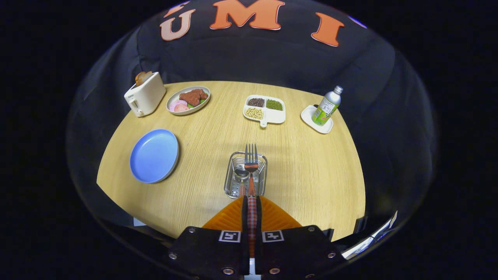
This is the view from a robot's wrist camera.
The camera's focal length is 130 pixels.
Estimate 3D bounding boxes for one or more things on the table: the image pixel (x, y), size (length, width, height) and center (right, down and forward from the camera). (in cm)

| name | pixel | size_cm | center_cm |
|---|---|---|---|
| plate of food | [264, 109] | [17.2, 14.9, 1.7] | [5.6, -12.5, 44.4] |

